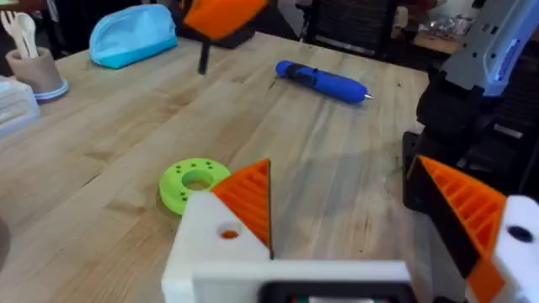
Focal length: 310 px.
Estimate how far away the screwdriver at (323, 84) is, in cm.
59.2
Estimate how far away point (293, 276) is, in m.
0.100
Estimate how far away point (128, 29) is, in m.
0.637
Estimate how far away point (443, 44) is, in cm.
126.5
